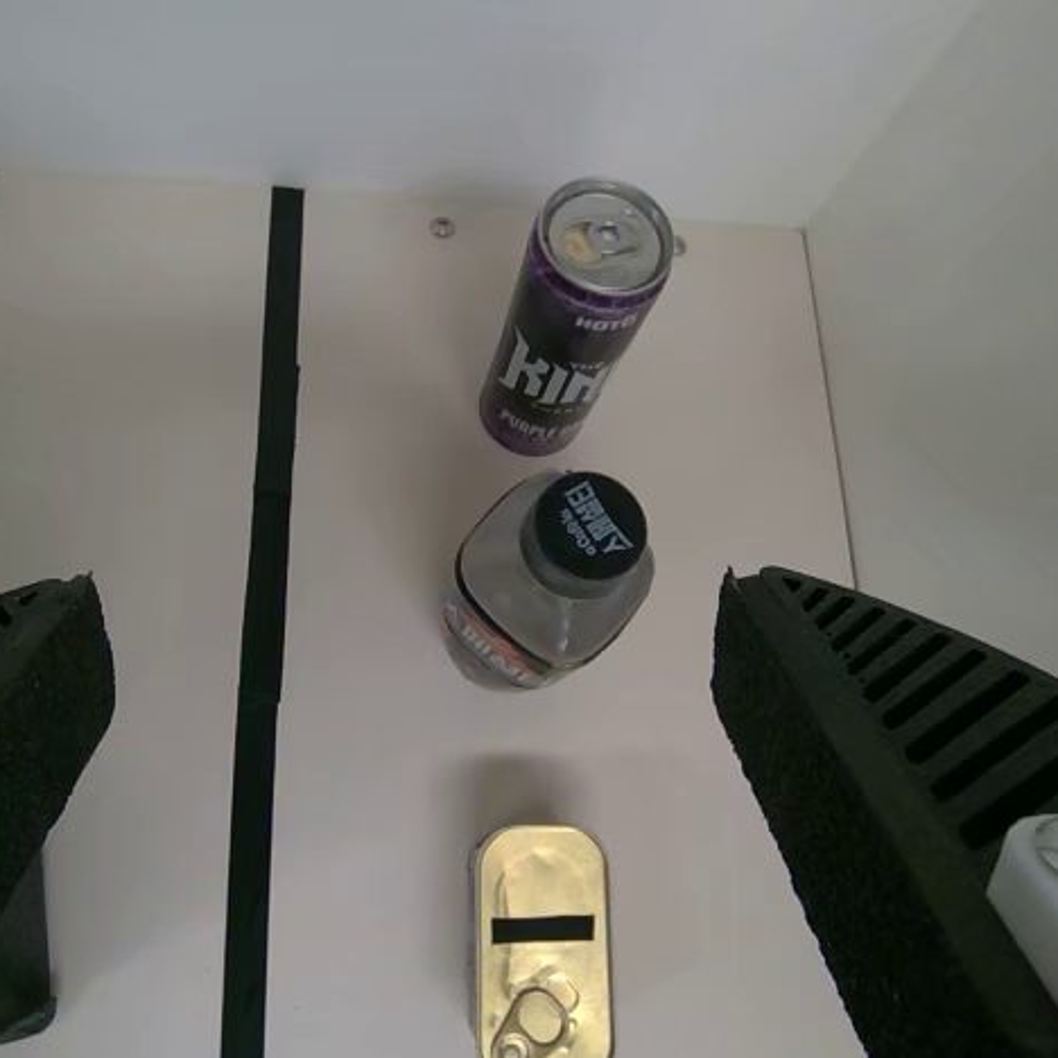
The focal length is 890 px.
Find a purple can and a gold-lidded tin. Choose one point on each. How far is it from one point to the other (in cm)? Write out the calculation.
Purple can: at (575, 317), depth ≈ 34.9 cm
Gold-lidded tin: at (543, 950), depth ≈ 36.0 cm
Difference in the image plane ≈ 25.4 cm
Depth difference = 36.0 - 34.9 = 1.1 cm
Distance = √(difference in the image plane² + depth difference²) = √(25.4² + 1.1²) = 25.4 cm
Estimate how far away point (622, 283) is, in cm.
33.8
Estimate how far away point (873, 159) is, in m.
0.47
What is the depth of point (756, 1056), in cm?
40.1
